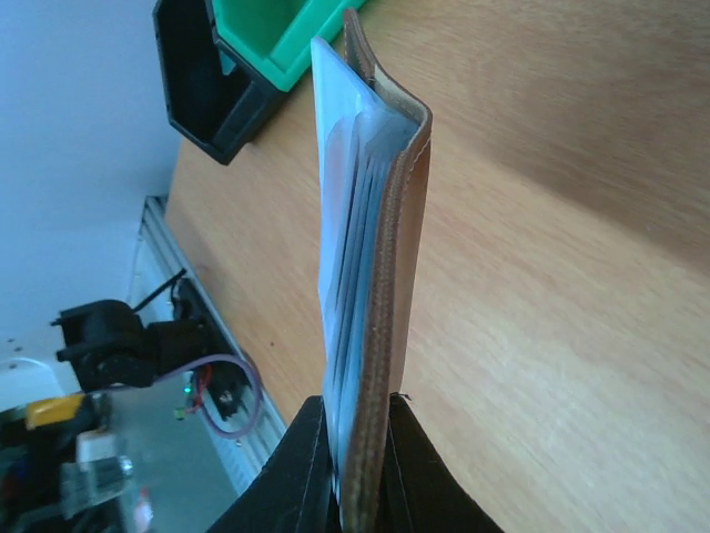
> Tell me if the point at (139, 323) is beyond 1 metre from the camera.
no
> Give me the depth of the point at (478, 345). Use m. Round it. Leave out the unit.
0.26
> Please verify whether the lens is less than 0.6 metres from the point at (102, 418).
no
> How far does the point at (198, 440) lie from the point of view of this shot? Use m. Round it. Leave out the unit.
0.56
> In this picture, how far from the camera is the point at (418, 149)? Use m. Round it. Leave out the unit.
0.09
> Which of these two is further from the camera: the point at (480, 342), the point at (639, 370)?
point at (480, 342)
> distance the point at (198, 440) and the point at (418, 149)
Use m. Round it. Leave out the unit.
0.58
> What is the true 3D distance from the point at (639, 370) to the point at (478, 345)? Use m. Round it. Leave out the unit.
0.08
